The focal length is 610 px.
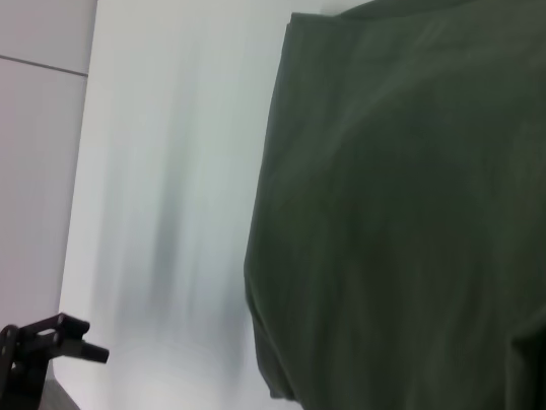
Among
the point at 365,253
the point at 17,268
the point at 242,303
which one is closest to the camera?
the point at 365,253

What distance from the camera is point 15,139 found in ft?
2.602

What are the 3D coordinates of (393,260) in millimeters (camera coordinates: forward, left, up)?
(317, -62, -29)

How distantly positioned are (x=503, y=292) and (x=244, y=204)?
238 mm

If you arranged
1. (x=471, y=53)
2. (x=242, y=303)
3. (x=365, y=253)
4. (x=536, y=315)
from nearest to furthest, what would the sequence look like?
(x=536, y=315)
(x=471, y=53)
(x=365, y=253)
(x=242, y=303)

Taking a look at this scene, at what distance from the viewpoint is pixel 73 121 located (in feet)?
2.721

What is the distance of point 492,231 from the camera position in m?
0.269

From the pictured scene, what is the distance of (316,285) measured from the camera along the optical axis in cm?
36.7

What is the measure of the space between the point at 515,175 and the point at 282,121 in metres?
0.184

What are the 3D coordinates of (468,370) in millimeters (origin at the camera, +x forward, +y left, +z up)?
(273, -86, -73)

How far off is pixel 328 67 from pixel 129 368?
38.9cm

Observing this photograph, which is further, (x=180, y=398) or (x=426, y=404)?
(x=180, y=398)

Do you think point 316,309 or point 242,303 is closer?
point 316,309

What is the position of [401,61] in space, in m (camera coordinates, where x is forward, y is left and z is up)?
(0.326, -0.068, 0.076)

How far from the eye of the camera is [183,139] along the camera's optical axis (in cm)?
56.5

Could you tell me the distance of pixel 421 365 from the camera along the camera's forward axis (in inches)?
11.62

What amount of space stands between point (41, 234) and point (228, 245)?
1.411ft

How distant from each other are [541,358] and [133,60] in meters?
0.561

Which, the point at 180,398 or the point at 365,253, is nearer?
the point at 365,253

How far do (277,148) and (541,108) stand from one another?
192 mm

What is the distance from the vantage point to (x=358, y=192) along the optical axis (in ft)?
1.128

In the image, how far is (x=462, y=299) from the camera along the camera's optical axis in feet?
0.914

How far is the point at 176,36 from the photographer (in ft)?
1.961
